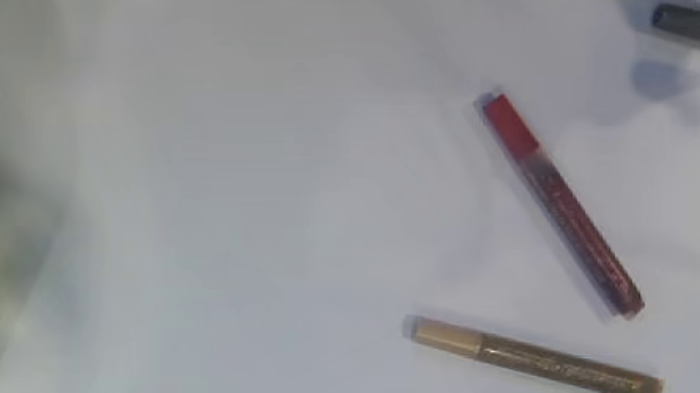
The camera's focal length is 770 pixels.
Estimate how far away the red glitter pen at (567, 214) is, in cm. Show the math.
Physical size ≈ 12.9 cm
Opposite edges: (489, 99), (635, 314)
Apparent size = √((635 − 489)² + (314 − 99)²) = 260 px
Distance from the camera = focal length × physical size / apparent size = 770 × 12.9 / 260 = 38.2 cm
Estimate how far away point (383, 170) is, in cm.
38.9
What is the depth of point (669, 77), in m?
0.403
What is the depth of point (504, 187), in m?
0.394
